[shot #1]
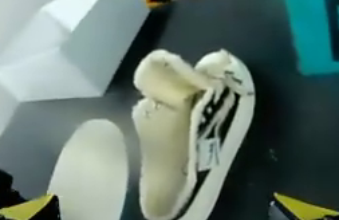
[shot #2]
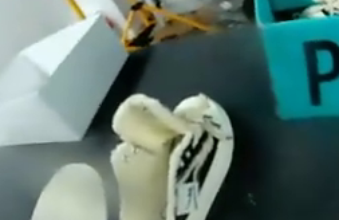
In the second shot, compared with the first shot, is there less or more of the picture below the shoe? Less.
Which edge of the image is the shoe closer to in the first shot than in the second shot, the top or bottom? Top.
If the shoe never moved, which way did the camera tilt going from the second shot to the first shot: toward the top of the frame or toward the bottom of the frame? Toward the bottom of the frame.
